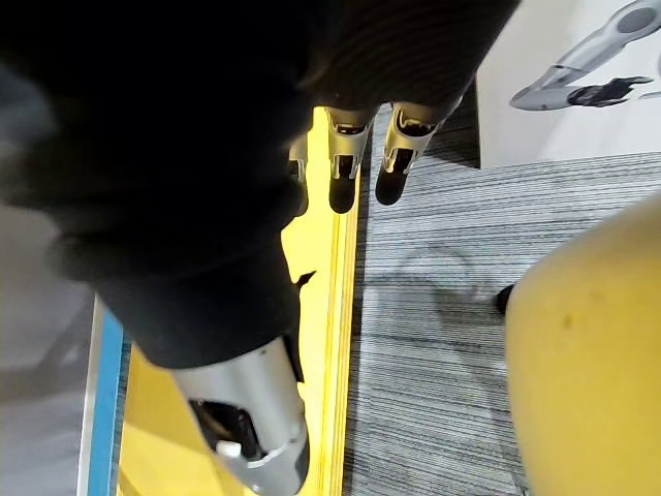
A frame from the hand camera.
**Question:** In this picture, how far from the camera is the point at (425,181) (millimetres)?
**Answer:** About 530 millimetres from the camera.

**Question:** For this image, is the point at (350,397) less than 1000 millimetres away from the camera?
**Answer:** yes

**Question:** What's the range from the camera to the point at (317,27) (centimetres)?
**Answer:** Approximately 4.9 centimetres.

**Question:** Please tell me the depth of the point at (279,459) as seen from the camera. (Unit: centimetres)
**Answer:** 7.4 centimetres.

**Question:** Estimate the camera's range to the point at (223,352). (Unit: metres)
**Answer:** I'd say 0.061 metres.

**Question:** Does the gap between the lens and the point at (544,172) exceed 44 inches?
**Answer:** no

